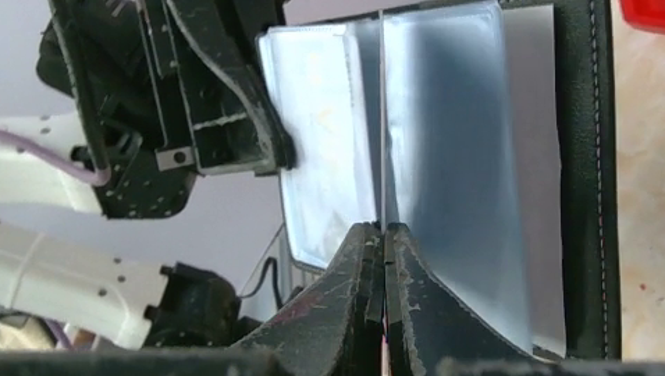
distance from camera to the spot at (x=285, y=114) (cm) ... 24
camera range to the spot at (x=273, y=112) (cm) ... 25
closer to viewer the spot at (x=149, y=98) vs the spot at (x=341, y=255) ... spot at (x=341, y=255)
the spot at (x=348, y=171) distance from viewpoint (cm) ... 21
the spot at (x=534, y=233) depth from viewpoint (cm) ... 16
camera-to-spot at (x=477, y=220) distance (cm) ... 16
